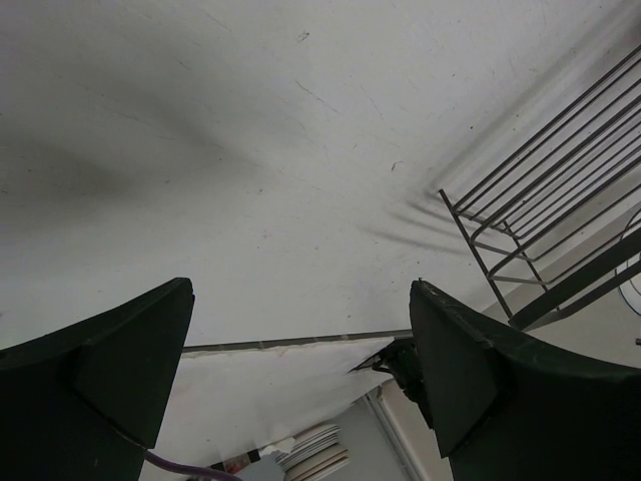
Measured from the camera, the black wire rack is 50.7 centimetres away.
